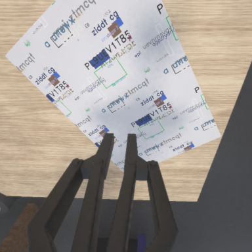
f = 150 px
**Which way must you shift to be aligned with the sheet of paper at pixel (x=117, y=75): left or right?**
left

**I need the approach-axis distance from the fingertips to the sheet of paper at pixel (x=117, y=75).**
about 10.9 cm

